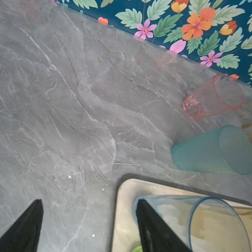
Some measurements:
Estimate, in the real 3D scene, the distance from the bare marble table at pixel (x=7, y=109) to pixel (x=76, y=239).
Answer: about 261 mm
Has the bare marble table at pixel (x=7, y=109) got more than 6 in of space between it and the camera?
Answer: yes
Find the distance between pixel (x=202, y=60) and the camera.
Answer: about 568 mm
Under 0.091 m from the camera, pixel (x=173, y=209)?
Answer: no
